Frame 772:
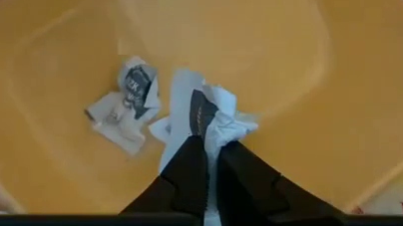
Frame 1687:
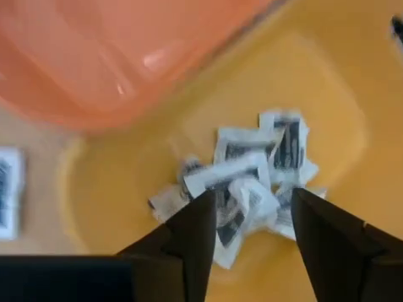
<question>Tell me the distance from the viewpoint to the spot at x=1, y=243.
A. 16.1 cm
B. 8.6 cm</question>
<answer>A</answer>
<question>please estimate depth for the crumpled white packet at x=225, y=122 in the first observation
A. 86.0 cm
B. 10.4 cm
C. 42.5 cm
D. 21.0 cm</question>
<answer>B</answer>
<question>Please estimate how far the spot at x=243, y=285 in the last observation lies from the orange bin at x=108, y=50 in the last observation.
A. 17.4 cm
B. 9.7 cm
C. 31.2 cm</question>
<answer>A</answer>
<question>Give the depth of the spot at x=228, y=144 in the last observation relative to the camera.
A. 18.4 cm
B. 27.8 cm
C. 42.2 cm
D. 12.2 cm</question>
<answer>A</answer>
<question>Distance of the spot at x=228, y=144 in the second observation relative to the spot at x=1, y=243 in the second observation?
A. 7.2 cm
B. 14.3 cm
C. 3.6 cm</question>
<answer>B</answer>
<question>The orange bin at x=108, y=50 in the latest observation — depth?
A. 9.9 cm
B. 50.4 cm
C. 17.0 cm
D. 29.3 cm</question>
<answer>C</answer>
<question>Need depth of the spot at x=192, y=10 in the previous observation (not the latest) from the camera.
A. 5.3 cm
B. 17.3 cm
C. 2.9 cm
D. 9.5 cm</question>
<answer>B</answer>
